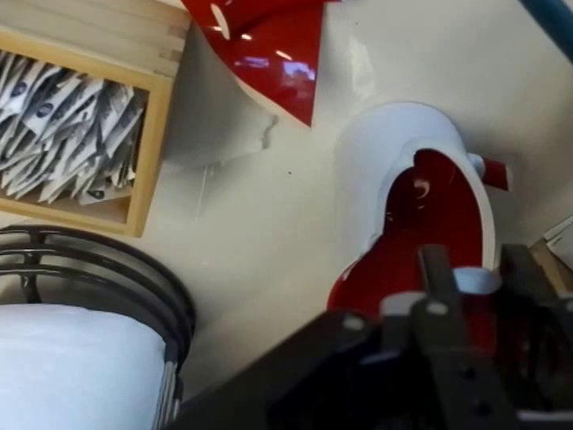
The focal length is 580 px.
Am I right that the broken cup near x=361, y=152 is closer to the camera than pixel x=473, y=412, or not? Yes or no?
No
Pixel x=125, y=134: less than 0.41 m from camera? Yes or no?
Yes
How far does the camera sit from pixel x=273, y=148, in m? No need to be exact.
Roughly 0.33 m.
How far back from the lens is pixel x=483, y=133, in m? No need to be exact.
0.31 m.
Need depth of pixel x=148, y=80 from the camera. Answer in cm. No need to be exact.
I'd estimate 23 cm.
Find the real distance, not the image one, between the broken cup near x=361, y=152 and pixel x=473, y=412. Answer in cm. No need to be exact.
Just about 21 cm.
